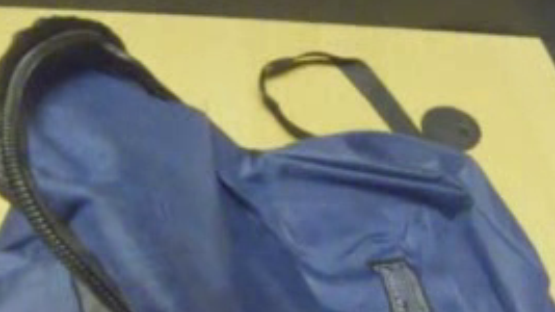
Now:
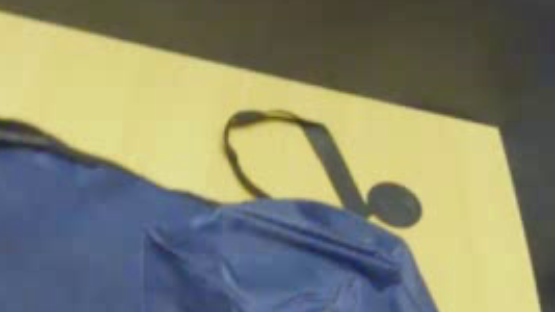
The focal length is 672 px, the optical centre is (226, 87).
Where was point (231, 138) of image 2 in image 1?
[268, 88]
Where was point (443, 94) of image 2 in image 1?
[474, 11]
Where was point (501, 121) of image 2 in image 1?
[540, 29]
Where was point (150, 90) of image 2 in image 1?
[175, 58]
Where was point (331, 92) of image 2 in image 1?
[360, 27]
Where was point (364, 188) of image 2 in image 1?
[415, 115]
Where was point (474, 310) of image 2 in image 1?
out of view
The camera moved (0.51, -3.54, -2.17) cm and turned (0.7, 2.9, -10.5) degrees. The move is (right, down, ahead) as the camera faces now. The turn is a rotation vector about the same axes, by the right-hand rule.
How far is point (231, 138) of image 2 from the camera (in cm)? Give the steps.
In image 1: (268, 88)
Lens distortion: too large to triangulate
Depth by eye ≈ 53.3 cm
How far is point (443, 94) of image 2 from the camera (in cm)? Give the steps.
In image 1: (474, 11)
Lens distortion: too large to triangulate
Depth by eye ≈ 59.0 cm
